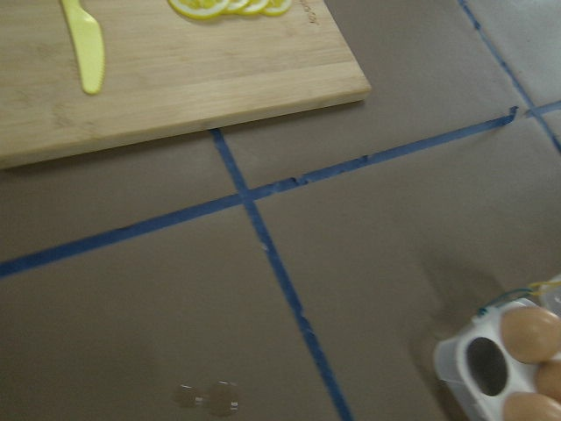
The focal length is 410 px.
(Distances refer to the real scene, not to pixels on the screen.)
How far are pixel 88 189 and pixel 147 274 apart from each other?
0.08 meters

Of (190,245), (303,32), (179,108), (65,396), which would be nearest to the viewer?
(65,396)

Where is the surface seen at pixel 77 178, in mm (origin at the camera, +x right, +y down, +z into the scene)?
(-150, -25, 301)

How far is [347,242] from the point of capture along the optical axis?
35.2cm

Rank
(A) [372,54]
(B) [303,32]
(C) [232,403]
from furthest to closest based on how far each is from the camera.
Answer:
1. (A) [372,54]
2. (B) [303,32]
3. (C) [232,403]

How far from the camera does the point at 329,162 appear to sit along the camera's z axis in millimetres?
378

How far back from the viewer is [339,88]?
0.39 meters

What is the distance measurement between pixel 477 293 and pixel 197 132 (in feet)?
0.95

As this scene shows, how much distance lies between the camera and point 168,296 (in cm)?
29.0

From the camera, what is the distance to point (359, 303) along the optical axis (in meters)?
0.33

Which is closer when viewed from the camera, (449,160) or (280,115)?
(280,115)

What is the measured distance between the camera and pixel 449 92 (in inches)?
18.35

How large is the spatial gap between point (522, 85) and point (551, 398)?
38.2 cm

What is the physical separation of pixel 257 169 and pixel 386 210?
126mm

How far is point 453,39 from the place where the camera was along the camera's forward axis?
506mm

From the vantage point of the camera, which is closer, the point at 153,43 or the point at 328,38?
the point at 153,43

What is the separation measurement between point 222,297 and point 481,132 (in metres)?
0.35

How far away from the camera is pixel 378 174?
1.280ft

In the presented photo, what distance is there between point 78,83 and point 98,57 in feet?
0.10

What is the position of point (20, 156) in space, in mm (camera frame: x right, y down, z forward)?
(-182, -39, 284)

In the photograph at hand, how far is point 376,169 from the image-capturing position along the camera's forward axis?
392 millimetres

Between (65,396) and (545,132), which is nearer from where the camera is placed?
(65,396)

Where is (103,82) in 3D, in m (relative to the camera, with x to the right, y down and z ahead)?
(-0.139, -0.102, 0.319)
